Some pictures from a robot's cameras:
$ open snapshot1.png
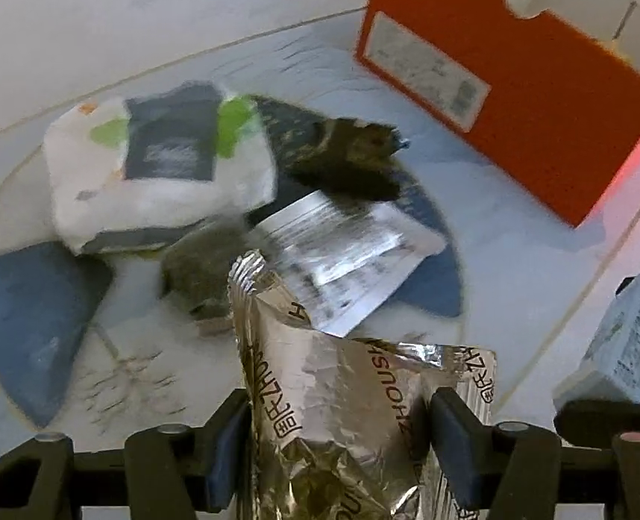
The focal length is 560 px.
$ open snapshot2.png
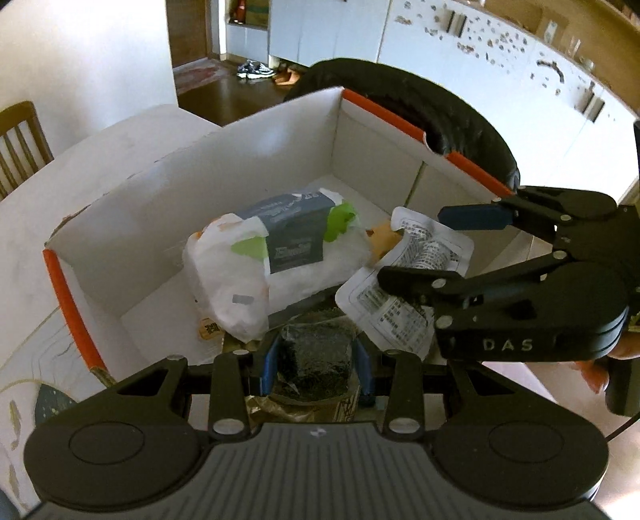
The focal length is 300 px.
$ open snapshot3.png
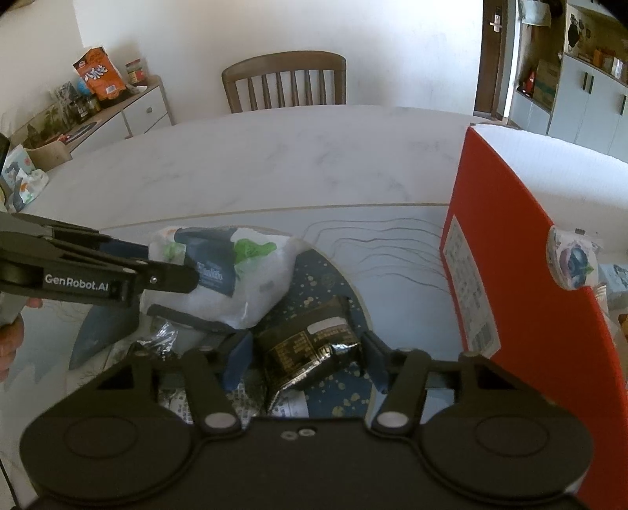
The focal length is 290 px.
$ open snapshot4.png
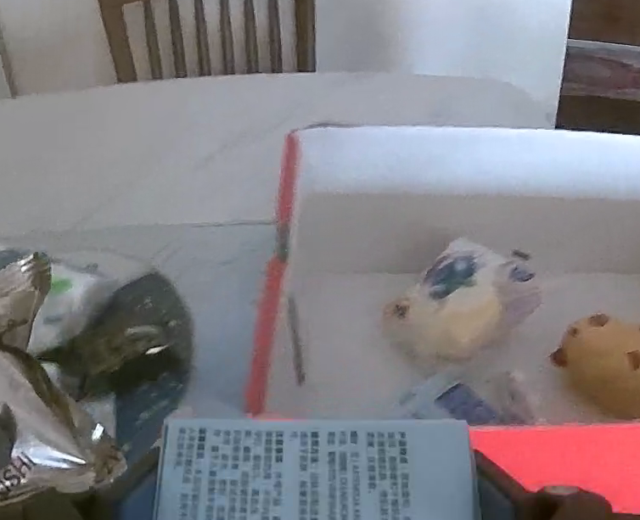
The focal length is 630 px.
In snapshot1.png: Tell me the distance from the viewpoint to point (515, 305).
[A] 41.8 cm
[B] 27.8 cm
B
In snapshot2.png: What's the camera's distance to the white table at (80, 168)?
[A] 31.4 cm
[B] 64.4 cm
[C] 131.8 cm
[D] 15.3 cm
A
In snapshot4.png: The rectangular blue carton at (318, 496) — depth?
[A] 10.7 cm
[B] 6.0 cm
A
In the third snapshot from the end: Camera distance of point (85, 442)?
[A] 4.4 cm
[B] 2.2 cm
A
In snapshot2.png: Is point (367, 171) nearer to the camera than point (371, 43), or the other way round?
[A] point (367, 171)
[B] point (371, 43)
A
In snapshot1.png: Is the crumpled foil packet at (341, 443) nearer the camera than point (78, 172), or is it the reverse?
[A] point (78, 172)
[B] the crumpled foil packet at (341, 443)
B
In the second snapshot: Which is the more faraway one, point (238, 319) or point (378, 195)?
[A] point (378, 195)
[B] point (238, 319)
A
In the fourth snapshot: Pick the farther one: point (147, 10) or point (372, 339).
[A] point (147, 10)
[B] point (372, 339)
A
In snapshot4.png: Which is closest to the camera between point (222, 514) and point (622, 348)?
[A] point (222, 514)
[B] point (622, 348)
A
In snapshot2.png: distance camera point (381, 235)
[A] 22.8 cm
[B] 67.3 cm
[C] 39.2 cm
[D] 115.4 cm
A
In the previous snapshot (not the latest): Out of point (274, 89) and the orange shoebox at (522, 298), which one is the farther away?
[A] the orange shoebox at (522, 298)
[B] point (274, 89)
B
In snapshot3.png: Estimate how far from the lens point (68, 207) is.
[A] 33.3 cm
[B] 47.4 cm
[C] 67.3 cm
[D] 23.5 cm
A
